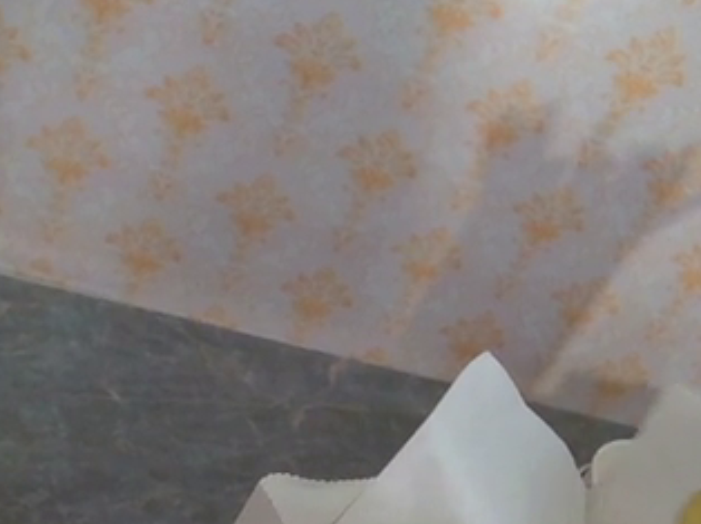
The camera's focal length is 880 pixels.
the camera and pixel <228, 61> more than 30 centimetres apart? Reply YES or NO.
YES
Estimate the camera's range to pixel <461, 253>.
70.9 centimetres
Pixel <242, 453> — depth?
59.4 centimetres
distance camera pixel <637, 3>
61.4 centimetres
